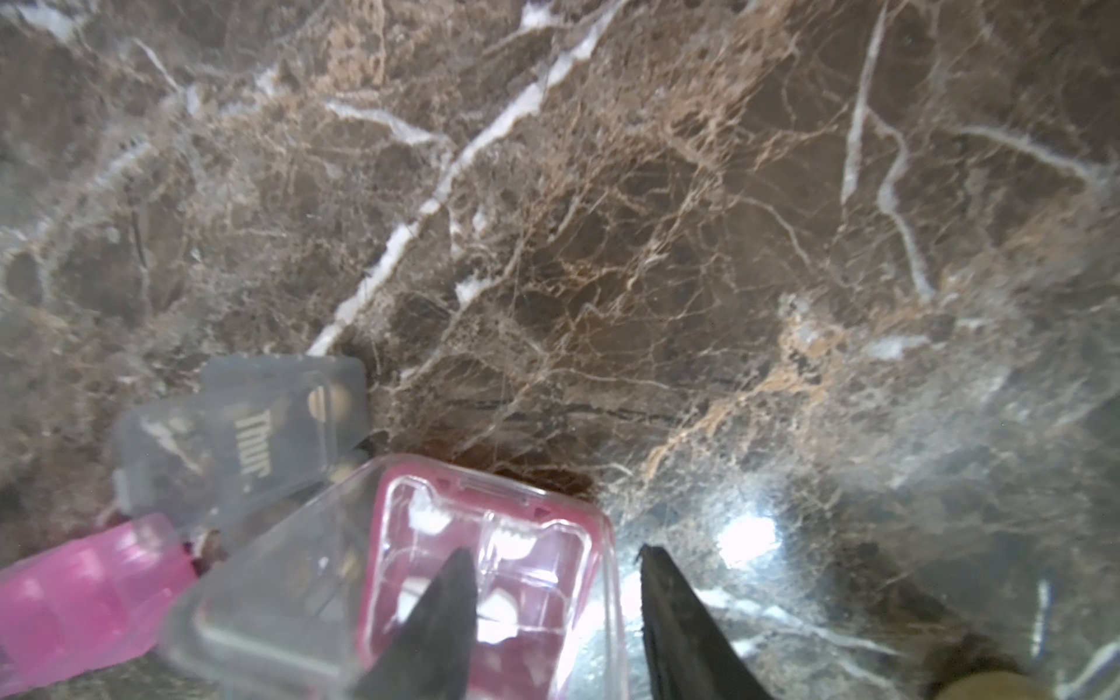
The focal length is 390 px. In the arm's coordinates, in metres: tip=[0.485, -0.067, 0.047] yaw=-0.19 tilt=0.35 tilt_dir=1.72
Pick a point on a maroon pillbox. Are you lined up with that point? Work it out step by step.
Maroon pillbox: pixel (515, 515)
Where the gripper would land: (567, 530)
Error right in the picture ~ -0.015 m
Error up in the picture ~ 0.003 m
Picture right, in the arm's axes = (cos(yaw), sin(yaw)) = (cos(-0.19), sin(-0.19)) = (0.982, -0.189)
Picture up, in the arm's axes = (-sin(yaw), cos(yaw)) = (0.189, 0.982)
Move = error right * picture right + error up * picture up = -0.015 * (0.982, -0.189) + 0.003 * (0.189, 0.982) = (-0.014, 0.006) m
Goal = tip + move = (0.485, -0.067) + (-0.014, 0.006) = (0.471, -0.061) m
Distance to move = sqrt((-0.014)**2 + 0.006**2) = 0.015 m
Lined up (within 0.02 m)? 0.015 < 0.02, so yes
